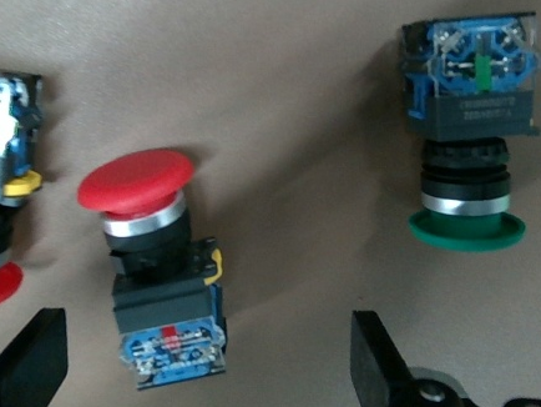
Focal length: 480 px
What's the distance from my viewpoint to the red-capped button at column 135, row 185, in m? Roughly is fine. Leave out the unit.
0.15
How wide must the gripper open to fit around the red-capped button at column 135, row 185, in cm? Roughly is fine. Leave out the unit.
4
